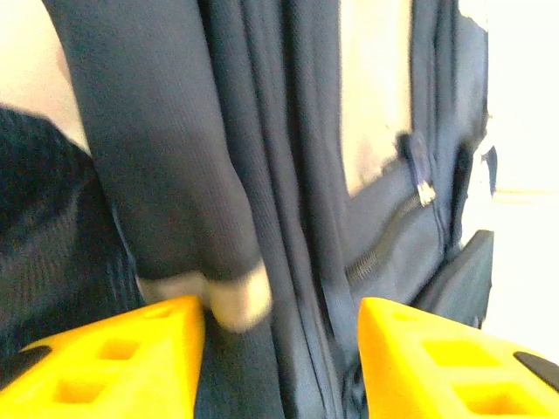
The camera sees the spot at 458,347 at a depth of 7.0 cm.
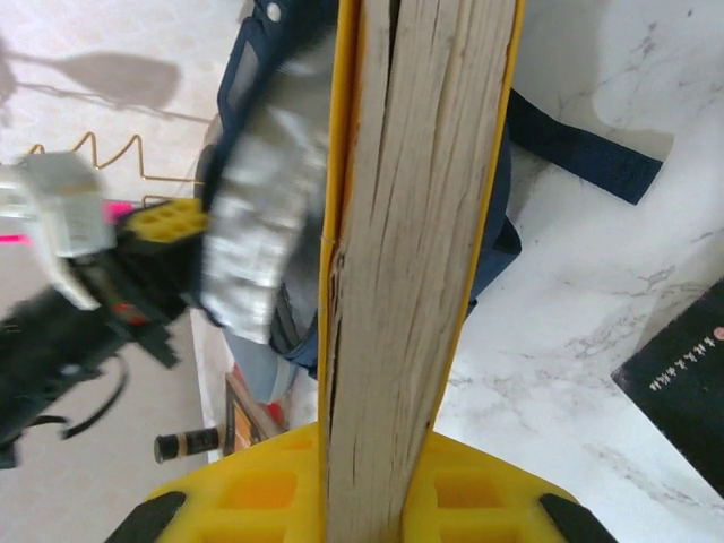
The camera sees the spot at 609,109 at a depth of 24.1 cm.
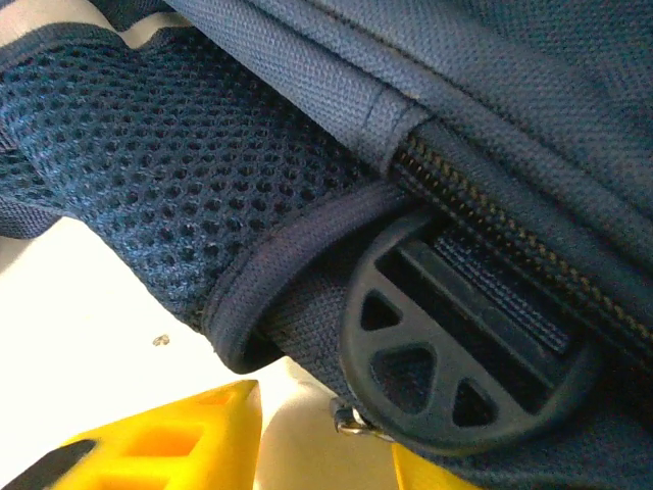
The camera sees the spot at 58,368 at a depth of 11.6 cm.
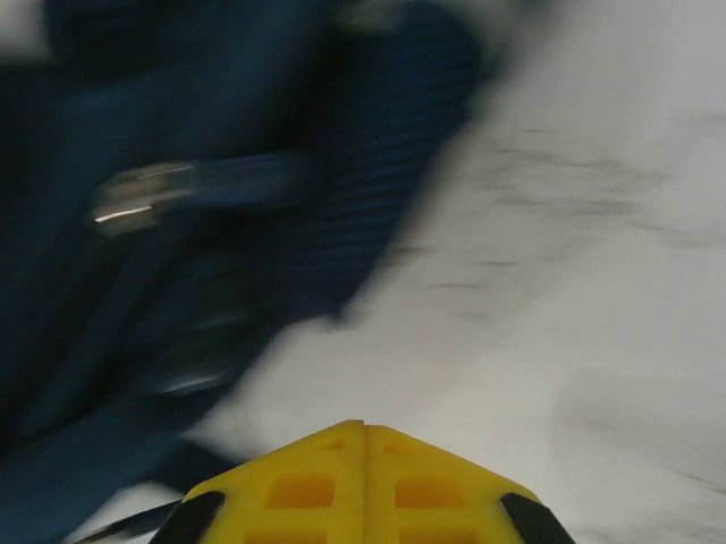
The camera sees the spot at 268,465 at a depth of 7.2 cm.
